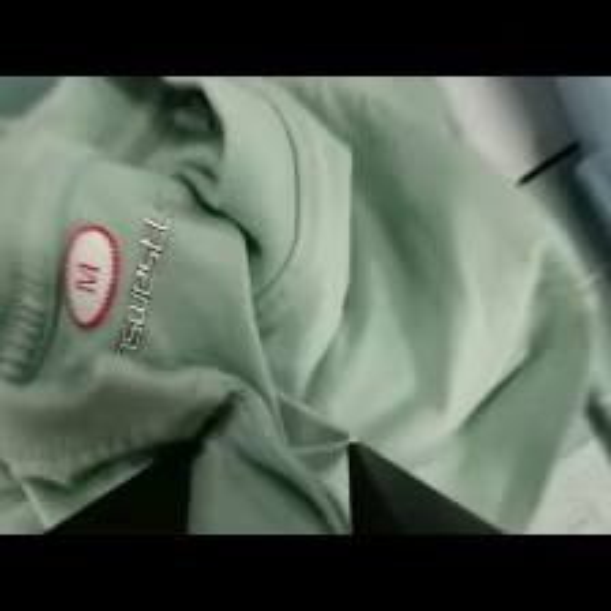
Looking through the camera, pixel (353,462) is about 184 millimeters away.
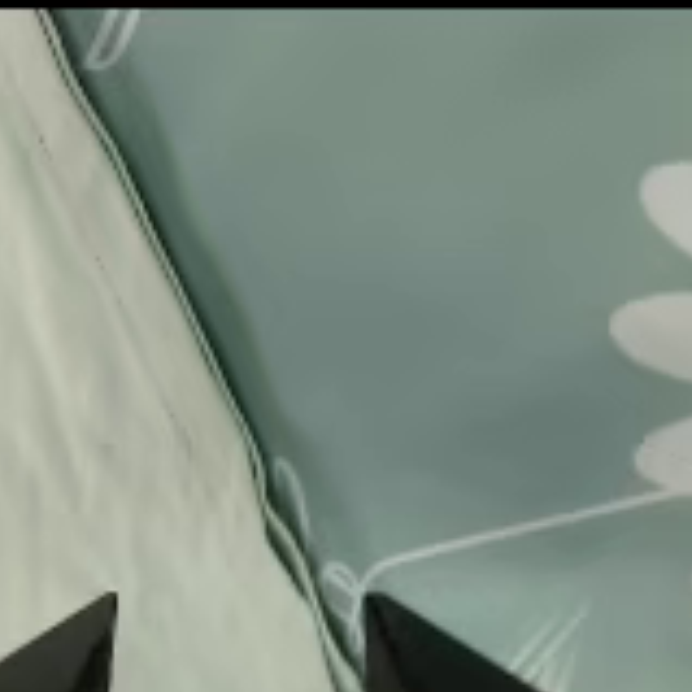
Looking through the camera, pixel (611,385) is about 176 millimeters away.
